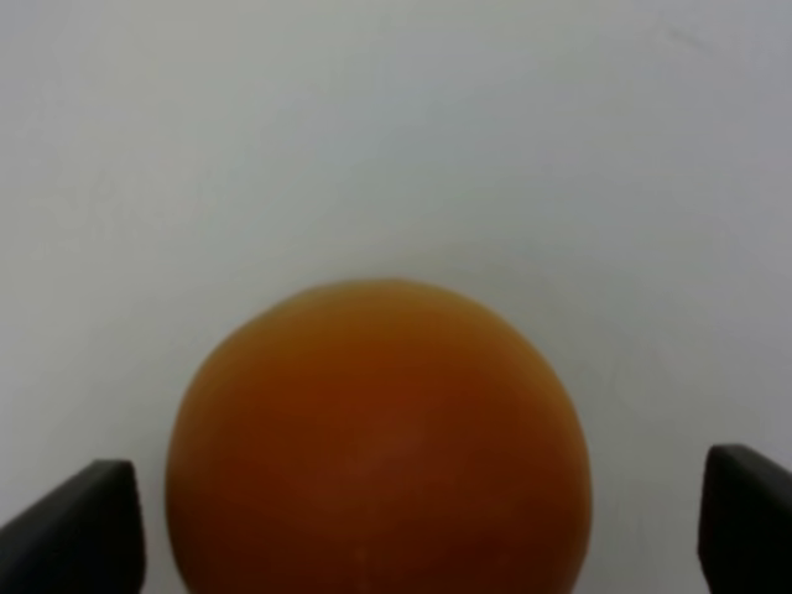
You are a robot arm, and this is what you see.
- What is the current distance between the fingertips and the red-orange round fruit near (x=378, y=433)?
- 1.8 centimeters.
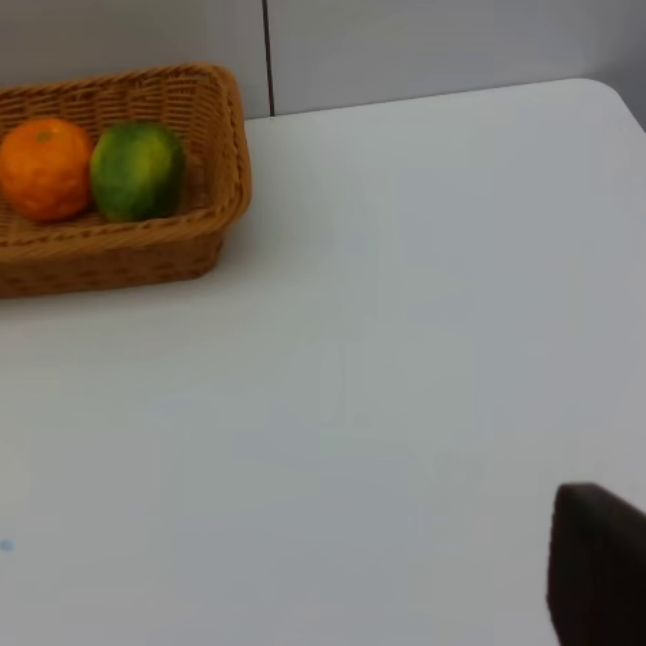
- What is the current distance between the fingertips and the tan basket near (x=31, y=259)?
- 41.2 centimeters.
